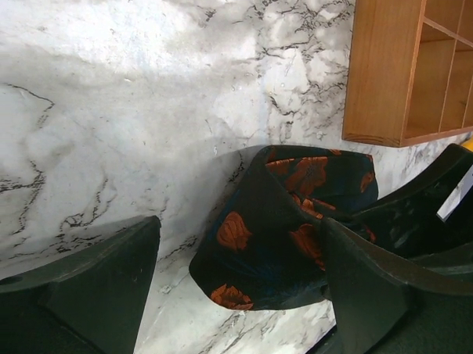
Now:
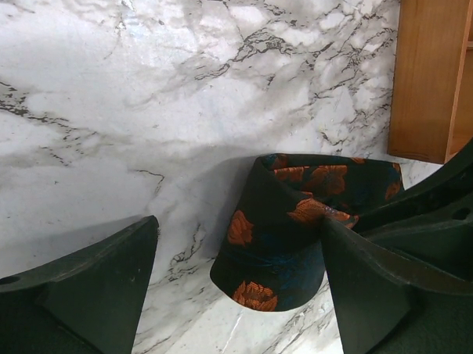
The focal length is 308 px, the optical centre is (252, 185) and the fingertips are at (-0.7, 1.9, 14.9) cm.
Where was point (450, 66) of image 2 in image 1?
[407, 41]
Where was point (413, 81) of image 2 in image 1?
[369, 59]
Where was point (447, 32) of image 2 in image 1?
[404, 5]
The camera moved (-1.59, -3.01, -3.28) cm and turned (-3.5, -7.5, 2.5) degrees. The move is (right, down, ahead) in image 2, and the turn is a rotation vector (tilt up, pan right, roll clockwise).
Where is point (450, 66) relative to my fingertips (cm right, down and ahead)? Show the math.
Same point in image 1: (407, 41)
Lens distortion: small
Without the rotation = (407, 41) rotated by (3.5, 7.5, -2.5) degrees = (460, -4)
Disparity in y = -4 - 66 = -70 px
Pixels from centre = -4 - 185 = -189 px
Depth = (focal length · move down - pixels from centre · move ahead) / disparity = (308 · (-3.01) - (-189) · (-3.28)) / (-70) = (-927.08 - 619.92) / (-70) = -1547 / (-70) = 22.1 cm
Right of the camera ≈ 14.4 cm
Down from the camera ≈ -8.7 cm
Offset = (right, down, depth) - fingertips = (14.4, -8.7, 22.1) - (-0.7, 1.9, 14.9) = (15.1, -10.6, 7.2) cm
Would closing now pinch that exact spot? no
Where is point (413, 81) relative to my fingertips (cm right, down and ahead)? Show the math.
Same point in image 1: (369, 59)
Lens distortion: small
Without the rotation = (369, 59) rotated by (3.5, 7.5, -2.5) degrees = (415, 21)
Disparity in y = 21 - 81 = -60 px
Pixels from centre = 21 - 185 = -164 px
Depth = (focal length · move down - pixels from centre · move ahead) / disparity = (308 · (-3.01) - (-164) · (-3.28)) / (-60) = (-927.08 - 537.92) / (-60) = -1465 / (-60) = 24.4 cm
Right of the camera = (x - centre x) · depth / focal length = (413 - 252) · 24.4 / 308 = 12.8 cm
Down from the camera = (y - centre y) · depth / focal length = (81 - 185) · 24.4 / 308 = -8.2 cm
Offset = (right, down, depth) - fingertips = (12.8, -8.2, 24.4) - (-0.7, 1.9, 14.9) = (13.5, -10.1, 9.5) cm
Would closing now pinch that exact spot? no
